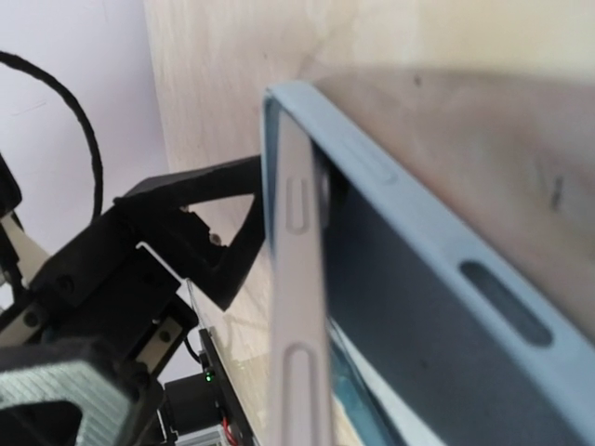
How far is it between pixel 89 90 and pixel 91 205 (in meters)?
0.15

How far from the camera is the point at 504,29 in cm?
6.4

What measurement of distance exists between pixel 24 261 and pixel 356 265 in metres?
0.14

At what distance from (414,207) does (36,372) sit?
0.08m

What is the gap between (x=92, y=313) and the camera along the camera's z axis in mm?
175

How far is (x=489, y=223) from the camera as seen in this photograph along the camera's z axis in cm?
7.8

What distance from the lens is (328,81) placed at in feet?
0.40

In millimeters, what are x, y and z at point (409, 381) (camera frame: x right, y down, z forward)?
(29, 39, 111)

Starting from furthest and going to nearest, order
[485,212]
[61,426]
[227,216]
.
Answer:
[227,216] → [61,426] → [485,212]

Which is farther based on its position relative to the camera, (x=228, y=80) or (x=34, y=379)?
(x=228, y=80)

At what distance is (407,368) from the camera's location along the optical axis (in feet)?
0.36

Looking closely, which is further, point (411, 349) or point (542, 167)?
point (411, 349)

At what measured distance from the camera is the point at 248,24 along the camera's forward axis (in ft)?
0.57

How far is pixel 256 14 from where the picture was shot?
165 millimetres

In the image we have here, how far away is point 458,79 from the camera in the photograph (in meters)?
0.08

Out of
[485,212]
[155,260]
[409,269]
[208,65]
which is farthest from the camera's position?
[208,65]

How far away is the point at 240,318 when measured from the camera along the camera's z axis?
0.33 metres

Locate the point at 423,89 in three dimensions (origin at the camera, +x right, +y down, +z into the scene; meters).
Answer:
(0.025, -0.025, 0.086)

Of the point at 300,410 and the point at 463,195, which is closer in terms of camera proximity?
the point at 300,410

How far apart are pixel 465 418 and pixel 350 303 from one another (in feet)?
0.18

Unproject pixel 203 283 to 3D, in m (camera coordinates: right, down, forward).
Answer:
(-0.039, 0.026, 0.203)

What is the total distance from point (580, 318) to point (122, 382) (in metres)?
0.08

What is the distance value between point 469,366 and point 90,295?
146 mm
